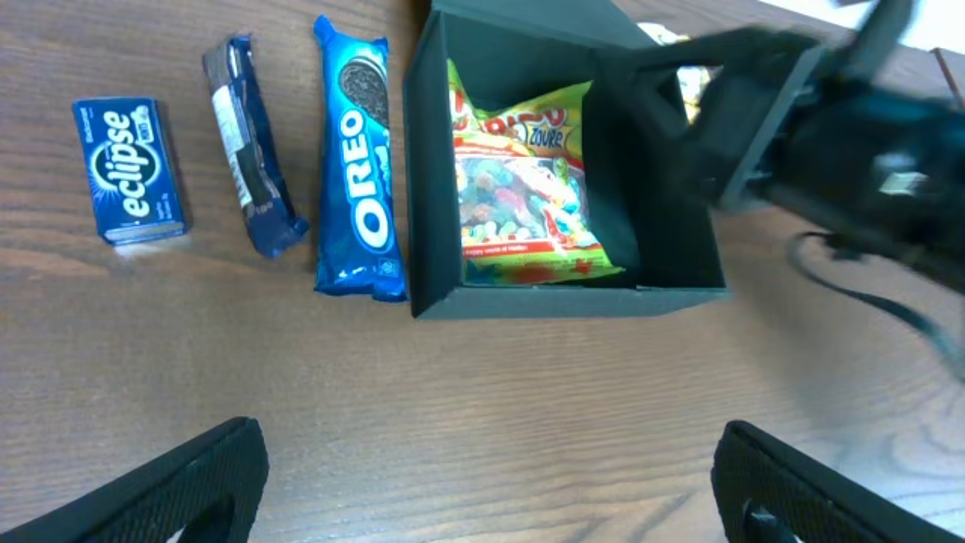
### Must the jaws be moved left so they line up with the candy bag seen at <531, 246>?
No

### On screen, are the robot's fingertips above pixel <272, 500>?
Yes.

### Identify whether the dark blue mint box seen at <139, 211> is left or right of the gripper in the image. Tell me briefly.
Hmm, left.

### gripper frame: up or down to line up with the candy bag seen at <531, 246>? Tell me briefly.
Go down.

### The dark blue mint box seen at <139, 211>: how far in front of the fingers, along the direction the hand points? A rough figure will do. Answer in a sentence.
The dark blue mint box seen at <139, 211> is 172 millimeters ahead.

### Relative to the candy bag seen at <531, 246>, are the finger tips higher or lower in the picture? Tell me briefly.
The finger tips are lower in the picture.

